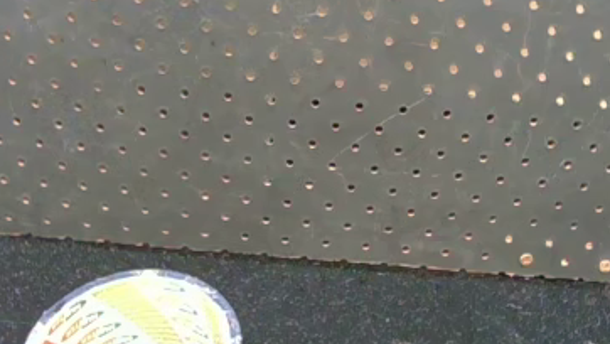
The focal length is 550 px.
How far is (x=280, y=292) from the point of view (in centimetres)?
33.2

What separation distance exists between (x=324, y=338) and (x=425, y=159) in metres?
0.12

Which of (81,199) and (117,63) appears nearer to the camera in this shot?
(117,63)

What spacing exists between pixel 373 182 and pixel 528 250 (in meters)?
0.11

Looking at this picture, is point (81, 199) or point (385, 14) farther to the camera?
point (81, 199)

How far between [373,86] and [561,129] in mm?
113

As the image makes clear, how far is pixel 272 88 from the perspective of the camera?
1.053 feet

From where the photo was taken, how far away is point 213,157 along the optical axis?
1.107ft

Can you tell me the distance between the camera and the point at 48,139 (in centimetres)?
34.0

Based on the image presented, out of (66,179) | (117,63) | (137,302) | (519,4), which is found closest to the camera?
(137,302)

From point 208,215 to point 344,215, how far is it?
0.283 feet

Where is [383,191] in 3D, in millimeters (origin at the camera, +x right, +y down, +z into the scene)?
(48, 12, 337)

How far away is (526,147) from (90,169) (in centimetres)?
26.6

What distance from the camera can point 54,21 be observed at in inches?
12.45

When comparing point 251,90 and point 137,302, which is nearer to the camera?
point 137,302

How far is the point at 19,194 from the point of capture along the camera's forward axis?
354mm

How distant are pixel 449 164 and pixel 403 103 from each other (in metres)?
0.05

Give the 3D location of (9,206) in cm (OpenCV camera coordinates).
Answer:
(-19.0, 2.2, 35.7)

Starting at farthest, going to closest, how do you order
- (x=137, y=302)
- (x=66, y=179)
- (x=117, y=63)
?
(x=66, y=179), (x=117, y=63), (x=137, y=302)

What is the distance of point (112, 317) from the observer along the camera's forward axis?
26.9cm

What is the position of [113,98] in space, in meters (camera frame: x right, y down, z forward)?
(-0.113, -0.043, 0.329)

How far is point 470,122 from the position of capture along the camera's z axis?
32.0 cm

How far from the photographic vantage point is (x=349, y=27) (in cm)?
30.6
